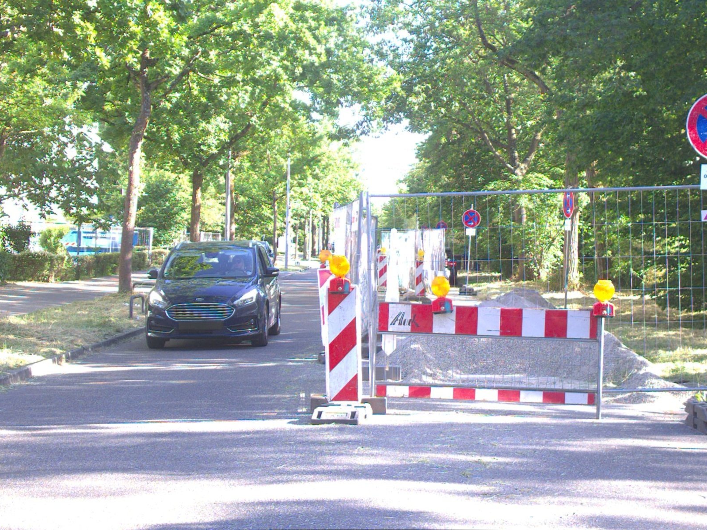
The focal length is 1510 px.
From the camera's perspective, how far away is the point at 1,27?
919 inches

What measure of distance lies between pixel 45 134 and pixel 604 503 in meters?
39.0

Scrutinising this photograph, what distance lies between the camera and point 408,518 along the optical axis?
28.0 ft

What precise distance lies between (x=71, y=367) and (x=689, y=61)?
10.3 metres

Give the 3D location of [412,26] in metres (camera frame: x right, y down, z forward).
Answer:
(1.97, -8.00, 51.15)

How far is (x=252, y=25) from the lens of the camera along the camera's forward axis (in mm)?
35375

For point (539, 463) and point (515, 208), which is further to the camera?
point (515, 208)

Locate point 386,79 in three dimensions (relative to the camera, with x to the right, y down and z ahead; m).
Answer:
(1.05, -5.84, 47.94)

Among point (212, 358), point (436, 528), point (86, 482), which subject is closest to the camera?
point (436, 528)

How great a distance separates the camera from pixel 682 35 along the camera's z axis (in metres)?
21.7

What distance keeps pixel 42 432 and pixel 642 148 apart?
1676cm

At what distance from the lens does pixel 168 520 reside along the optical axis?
8568 mm

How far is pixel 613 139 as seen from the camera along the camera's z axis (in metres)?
27.0

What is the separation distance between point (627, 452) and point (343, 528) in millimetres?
4085

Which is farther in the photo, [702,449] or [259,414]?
[259,414]

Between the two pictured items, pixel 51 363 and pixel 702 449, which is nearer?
pixel 702 449

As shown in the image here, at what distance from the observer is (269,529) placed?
814cm

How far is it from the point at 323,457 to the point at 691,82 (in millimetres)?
15623

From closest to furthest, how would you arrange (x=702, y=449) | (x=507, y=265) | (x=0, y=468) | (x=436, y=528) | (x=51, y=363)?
(x=436, y=528) → (x=0, y=468) → (x=702, y=449) → (x=51, y=363) → (x=507, y=265)

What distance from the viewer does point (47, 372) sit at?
18.9 meters

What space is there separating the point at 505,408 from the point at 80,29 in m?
12.7

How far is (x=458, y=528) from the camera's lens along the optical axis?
26.7 ft

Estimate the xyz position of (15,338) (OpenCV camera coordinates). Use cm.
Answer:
(-484, 104, 2170)
